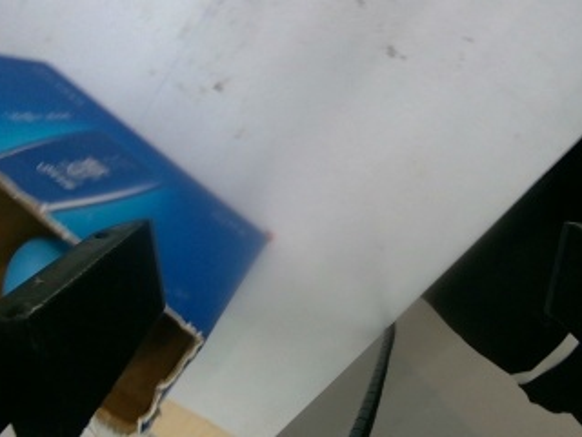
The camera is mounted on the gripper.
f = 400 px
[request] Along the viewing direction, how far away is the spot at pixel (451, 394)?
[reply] approx. 1.140 meters
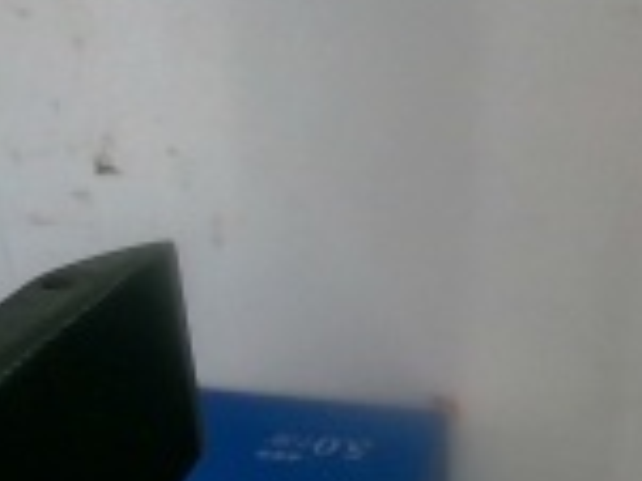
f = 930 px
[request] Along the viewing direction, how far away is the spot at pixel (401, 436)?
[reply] approx. 0.303 meters
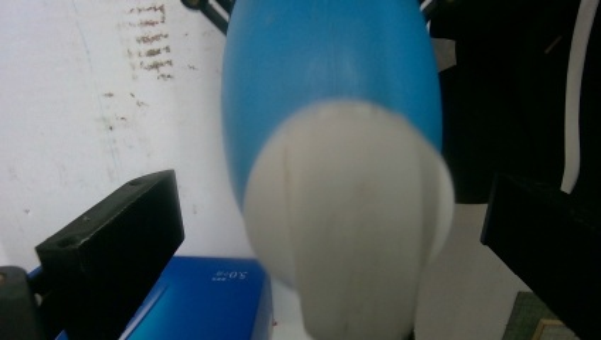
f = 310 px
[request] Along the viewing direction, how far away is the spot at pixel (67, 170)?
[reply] approx. 0.315 meters
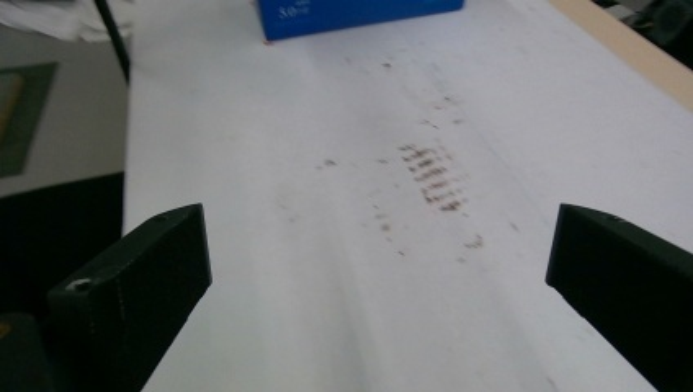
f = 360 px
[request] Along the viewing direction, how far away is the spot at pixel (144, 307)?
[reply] approx. 0.068 meters
